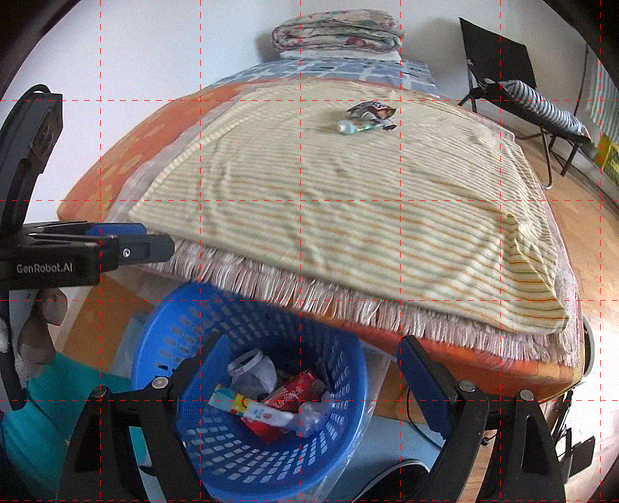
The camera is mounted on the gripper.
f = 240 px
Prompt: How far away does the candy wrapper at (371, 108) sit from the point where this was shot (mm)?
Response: 275 mm.

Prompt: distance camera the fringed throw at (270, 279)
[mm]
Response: 186 mm.

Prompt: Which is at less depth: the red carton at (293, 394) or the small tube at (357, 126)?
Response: The small tube.

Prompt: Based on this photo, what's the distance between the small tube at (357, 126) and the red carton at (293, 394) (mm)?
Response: 425 mm.

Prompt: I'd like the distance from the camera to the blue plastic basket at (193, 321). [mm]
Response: 286 mm.

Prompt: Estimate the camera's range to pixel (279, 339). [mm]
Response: 416 mm.

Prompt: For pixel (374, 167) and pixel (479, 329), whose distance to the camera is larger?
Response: Pixel (374, 167).

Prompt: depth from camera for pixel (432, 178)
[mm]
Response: 231 mm.

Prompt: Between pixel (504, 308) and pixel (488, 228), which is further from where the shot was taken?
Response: Pixel (488, 228).

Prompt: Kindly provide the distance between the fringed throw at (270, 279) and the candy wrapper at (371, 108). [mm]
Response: 278 mm.

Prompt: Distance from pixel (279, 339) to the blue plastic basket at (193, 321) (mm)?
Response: 174 mm.

